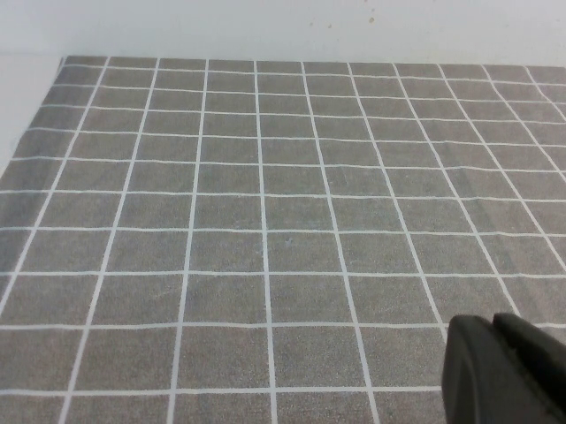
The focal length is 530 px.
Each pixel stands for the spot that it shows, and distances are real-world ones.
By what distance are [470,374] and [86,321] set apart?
0.877 ft

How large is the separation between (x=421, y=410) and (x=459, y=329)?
0.202 metres

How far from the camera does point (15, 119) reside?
1.537 feet

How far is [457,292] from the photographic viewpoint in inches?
13.80

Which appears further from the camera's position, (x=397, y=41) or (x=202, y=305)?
(x=397, y=41)

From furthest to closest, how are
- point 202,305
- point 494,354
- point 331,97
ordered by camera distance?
point 331,97 → point 202,305 → point 494,354

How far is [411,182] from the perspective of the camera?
43.9 cm

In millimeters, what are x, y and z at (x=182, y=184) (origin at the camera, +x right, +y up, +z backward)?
(-75, 27, -416)

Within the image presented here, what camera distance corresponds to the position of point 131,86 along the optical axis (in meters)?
0.528

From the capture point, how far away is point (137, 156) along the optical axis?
43.9 cm

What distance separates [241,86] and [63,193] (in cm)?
22.3

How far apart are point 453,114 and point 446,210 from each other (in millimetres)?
156

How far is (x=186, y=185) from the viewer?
415 mm

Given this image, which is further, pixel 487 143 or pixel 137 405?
pixel 487 143

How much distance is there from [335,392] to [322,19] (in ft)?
1.362

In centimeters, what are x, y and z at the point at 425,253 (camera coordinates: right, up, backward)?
(10.3, -2.4, -37.6)

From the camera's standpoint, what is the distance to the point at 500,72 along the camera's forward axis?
23.84 inches

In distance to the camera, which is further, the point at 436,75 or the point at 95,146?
the point at 436,75

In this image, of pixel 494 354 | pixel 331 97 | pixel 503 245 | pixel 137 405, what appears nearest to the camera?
pixel 494 354

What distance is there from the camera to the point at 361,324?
12.80 inches

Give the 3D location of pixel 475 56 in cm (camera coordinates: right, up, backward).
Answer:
(22.3, 18.6, -61.2)

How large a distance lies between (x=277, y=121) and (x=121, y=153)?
14.4 cm

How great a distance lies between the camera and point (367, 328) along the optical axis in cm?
32.4
